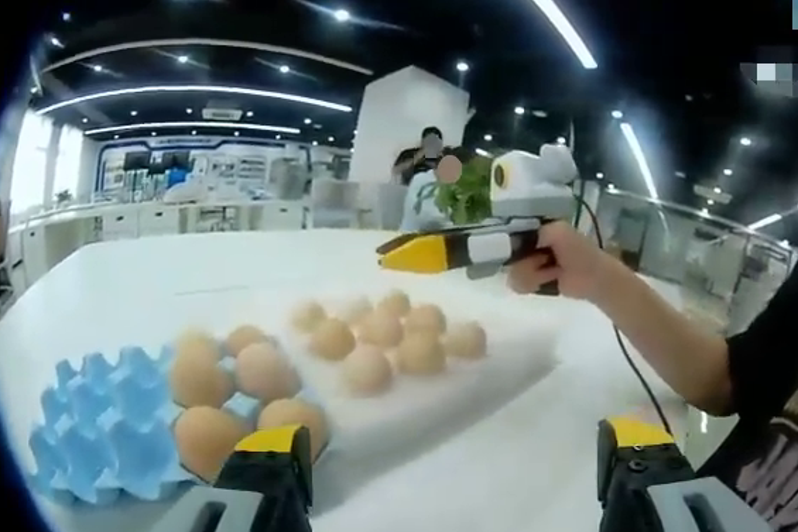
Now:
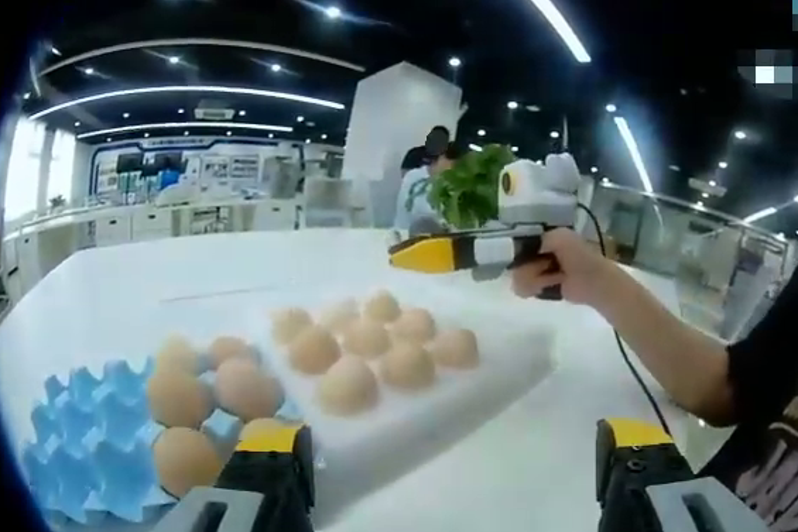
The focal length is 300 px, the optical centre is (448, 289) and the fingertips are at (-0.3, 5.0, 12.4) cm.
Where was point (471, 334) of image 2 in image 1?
[480, 329]
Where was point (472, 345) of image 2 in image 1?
[481, 338]
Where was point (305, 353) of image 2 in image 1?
[322, 342]
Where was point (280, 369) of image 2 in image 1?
[298, 356]
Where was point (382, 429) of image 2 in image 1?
[395, 414]
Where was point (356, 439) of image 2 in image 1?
[370, 423]
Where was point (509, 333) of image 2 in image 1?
[515, 330]
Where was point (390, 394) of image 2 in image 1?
[404, 381]
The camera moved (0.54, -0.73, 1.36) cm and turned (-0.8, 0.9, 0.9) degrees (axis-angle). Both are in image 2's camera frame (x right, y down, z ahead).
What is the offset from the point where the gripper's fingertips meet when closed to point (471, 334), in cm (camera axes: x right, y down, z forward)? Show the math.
In image 1: (480, 329)
Lens distortion: small
Corrected for the turn = (480, 329) rotated by (0.8, -0.9, -0.9) degrees = (476, 324)
Shift in y = 324 - 334 = -10 px
Pixels from centre = 324 - 289 = 35 px
Depth = (focal length * move down - pixels from centre * move ahead) / shift = (300 * (-0.73) - 35 * 1.36) / (-10) = (-219 - 47.6) / (-10) = -266.6 / (-10) = 26.7 cm
Right of the camera = (x - centre x) * depth / focal length = (471 - 448) * 26.7 / 300 = 2.0 cm
Down from the camera = (y - centre y) * depth / focal length = (334 - 289) * 26.7 / 300 = 4.0 cm
From the fingertips = (right, down, depth) - fingertips = (2.0, 4.0, 26.7) - (-0.3, 5.0, 12.4) = (2.3, -1.0, 14.3) cm
Between the fingers? no
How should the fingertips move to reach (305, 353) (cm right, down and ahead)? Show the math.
In image 1: (322, 342)
Lens distortion: too large to triangulate
Estimated depth ~ 20.0 cm
Right of the camera ~ -10.5 cm
Down from the camera ~ 4.8 cm
From the fingertips = (right, down, depth) - fingertips = (-10.5, 4.8, 20.0) - (-0.3, 5.0, 12.4) = (-10.2, -0.2, 7.6) cm
Between the fingers? no
